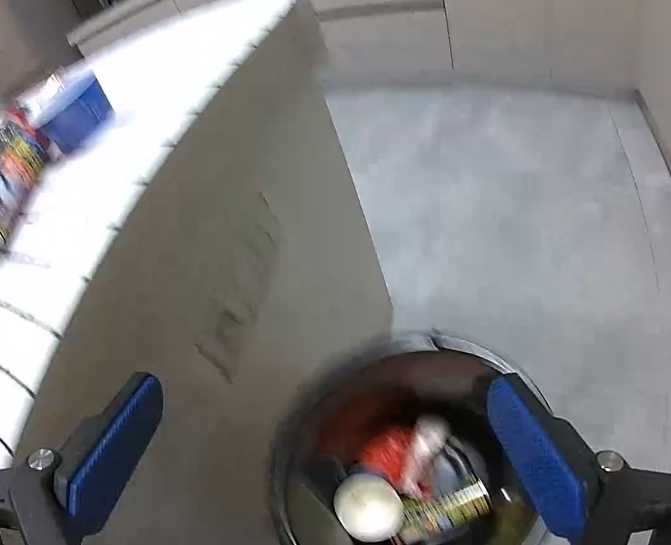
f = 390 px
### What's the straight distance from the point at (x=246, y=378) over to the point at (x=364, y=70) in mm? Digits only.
1603

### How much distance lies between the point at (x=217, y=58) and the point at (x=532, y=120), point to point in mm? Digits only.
1432

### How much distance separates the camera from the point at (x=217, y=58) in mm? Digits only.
324

